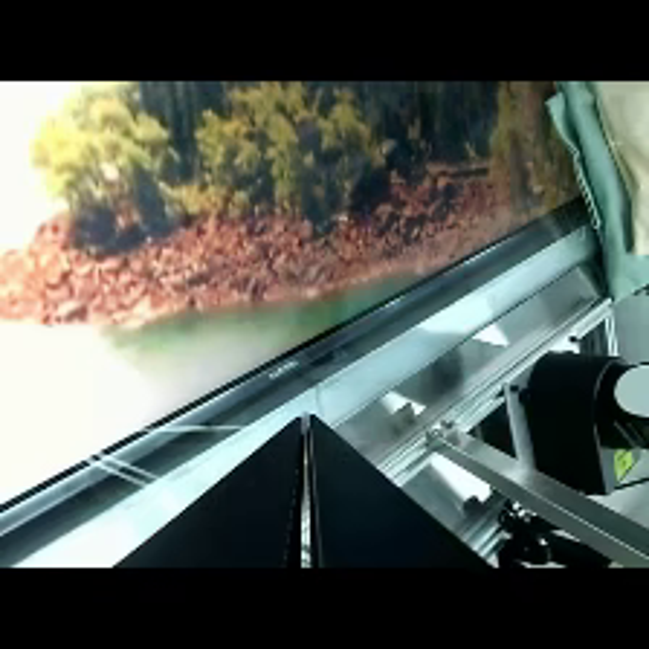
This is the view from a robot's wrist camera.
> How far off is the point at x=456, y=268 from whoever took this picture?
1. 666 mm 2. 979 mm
1. 666 mm
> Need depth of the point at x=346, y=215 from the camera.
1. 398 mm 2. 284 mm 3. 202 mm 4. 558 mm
4. 558 mm
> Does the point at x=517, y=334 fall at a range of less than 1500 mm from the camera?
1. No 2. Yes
2. Yes
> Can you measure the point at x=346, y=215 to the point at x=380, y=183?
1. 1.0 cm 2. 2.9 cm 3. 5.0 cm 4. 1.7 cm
3. 5.0 cm
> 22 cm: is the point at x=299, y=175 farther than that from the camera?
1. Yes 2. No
1. Yes
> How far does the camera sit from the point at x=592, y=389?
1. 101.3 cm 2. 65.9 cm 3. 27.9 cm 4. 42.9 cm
2. 65.9 cm
